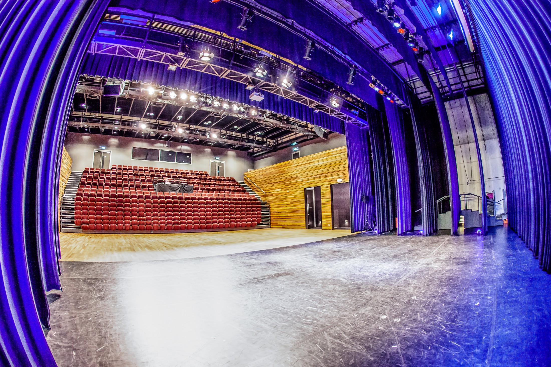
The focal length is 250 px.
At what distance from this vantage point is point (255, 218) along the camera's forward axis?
1423cm

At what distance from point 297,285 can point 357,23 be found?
6.05 meters

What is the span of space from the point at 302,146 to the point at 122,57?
1073 cm

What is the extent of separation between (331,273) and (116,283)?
2.60 meters

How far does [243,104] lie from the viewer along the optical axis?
31.3 feet

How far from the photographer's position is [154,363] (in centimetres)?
131

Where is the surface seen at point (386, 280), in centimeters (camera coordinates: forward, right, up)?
(282, 126, -110)

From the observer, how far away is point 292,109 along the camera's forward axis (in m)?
8.22

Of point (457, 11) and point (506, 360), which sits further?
point (457, 11)

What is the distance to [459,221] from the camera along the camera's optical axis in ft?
29.6

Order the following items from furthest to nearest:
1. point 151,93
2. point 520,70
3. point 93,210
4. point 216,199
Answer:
point 216,199, point 93,210, point 151,93, point 520,70

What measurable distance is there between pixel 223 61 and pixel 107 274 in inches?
194

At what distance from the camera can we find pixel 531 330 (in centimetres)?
154

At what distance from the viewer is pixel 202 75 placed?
266 inches

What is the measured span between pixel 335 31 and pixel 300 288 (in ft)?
16.3

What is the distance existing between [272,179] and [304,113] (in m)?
6.87

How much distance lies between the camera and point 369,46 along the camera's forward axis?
6.15 metres

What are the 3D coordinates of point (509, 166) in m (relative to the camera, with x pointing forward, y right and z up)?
(6.61, 6.23, 0.44)

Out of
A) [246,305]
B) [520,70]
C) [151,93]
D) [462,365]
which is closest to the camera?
[462,365]

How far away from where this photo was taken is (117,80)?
777 centimetres

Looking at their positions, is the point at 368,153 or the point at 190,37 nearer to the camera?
the point at 190,37

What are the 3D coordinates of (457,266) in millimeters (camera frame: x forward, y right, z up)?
(3361, 2461, -1118)

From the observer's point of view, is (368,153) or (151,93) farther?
(368,153)
